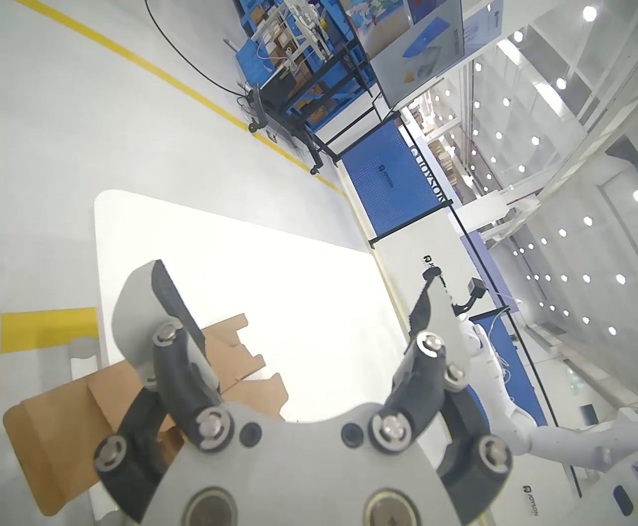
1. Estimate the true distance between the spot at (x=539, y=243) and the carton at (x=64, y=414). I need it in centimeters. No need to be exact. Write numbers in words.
Seven hundred thirty-seven centimetres.
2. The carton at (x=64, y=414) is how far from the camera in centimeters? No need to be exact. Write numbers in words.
Sixteen centimetres.
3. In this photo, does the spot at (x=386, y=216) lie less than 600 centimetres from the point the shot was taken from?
Yep.
